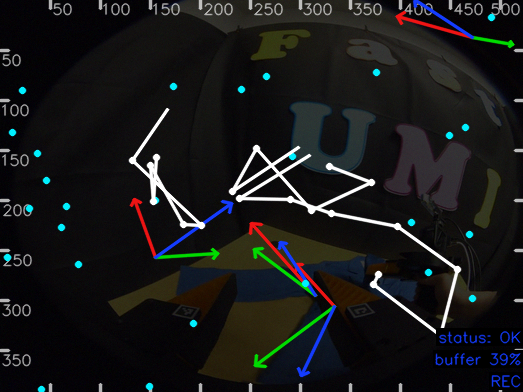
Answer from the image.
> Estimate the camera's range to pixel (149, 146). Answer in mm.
roughly 588 millimetres
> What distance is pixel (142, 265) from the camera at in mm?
roughly 599 millimetres
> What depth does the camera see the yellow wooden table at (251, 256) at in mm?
roughly 579 millimetres
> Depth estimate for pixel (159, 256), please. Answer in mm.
roughly 679 millimetres
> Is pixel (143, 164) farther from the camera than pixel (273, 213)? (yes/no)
no
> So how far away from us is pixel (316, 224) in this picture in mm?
roughly 719 millimetres
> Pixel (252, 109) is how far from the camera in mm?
roughly 731 millimetres
